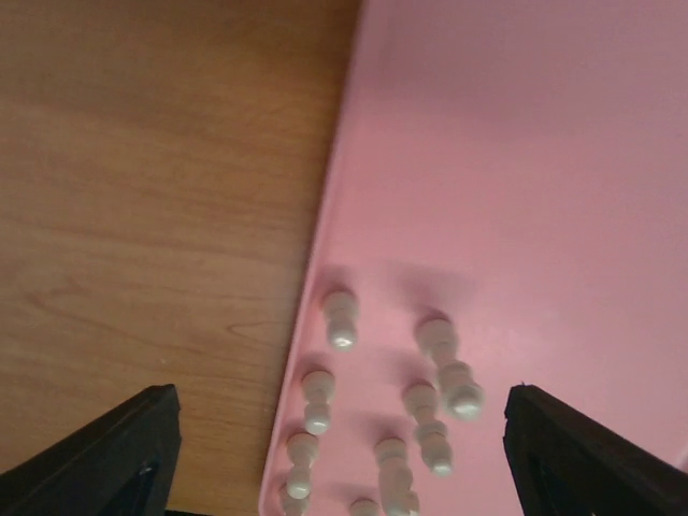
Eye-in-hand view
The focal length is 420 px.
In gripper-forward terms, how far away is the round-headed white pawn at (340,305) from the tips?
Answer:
Approximately 3.0 in.
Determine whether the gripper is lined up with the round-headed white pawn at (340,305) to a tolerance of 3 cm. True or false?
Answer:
True.
